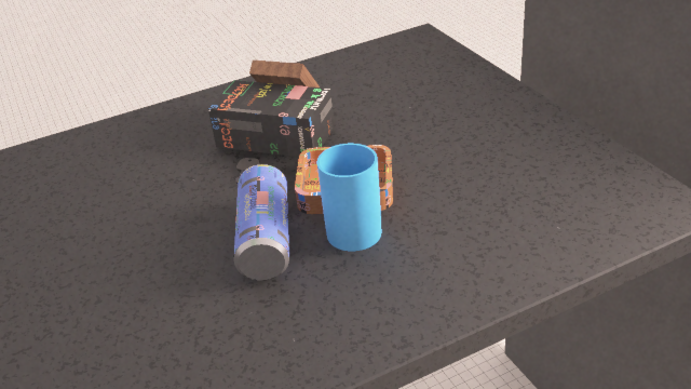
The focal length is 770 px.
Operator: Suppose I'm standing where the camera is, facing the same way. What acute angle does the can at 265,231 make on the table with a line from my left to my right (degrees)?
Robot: 85 deg
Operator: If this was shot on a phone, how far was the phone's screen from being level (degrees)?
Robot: 54 deg
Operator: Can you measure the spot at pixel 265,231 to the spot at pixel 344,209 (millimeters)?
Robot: 80 millimeters
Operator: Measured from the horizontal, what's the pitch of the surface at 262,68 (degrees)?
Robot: 39 deg
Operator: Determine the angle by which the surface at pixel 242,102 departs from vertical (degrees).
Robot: 90 deg
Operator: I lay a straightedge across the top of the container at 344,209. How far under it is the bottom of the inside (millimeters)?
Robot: 89 millimeters
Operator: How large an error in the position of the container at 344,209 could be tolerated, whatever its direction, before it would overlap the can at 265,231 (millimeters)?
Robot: 37 millimeters
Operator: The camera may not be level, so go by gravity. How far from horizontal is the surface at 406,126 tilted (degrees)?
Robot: 0 deg
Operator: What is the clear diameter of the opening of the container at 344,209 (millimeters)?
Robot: 54 millimeters
